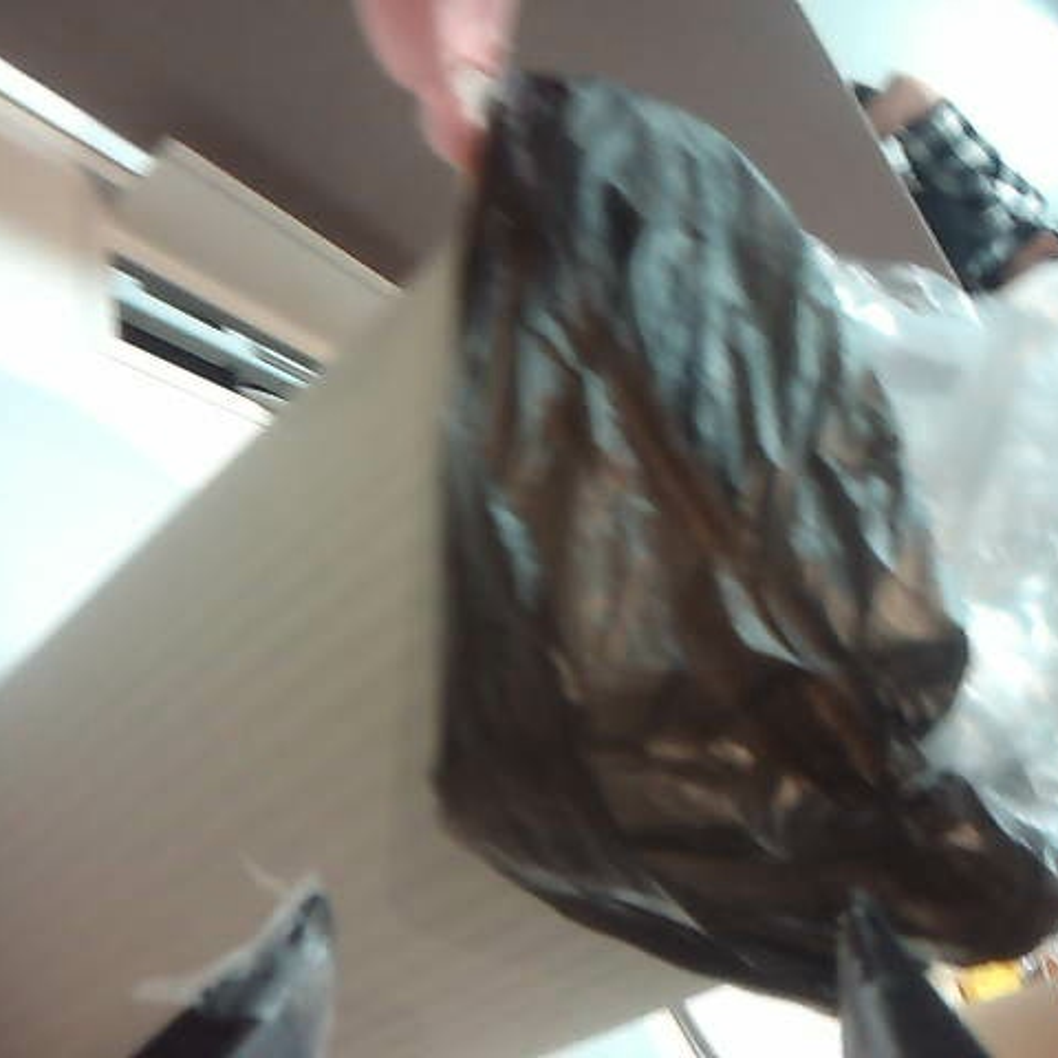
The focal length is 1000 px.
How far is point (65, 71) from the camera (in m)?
0.490
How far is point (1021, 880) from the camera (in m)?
0.191
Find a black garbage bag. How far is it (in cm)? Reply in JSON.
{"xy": [708, 651], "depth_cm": 15.2}
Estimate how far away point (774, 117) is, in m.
0.659
